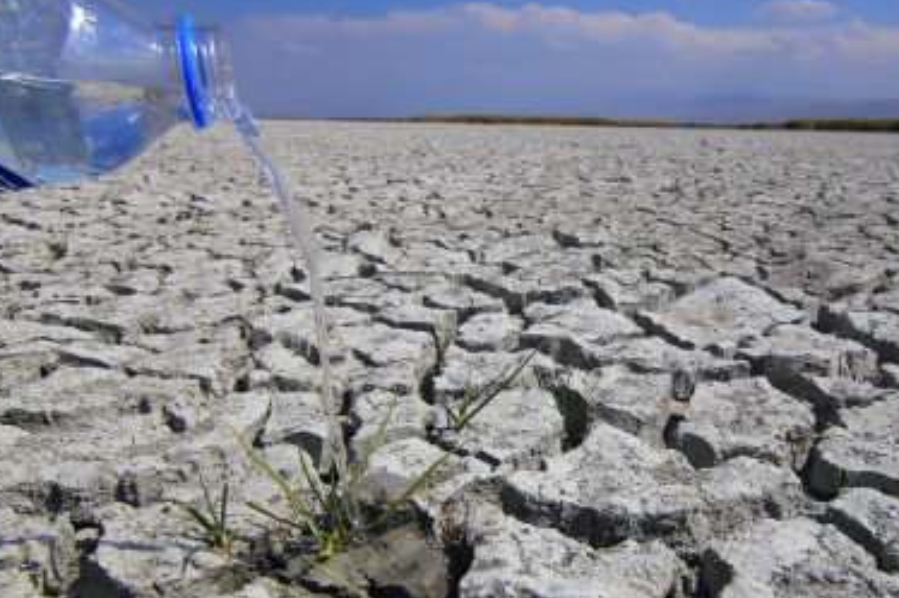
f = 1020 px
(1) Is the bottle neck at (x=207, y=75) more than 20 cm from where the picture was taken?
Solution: Yes.
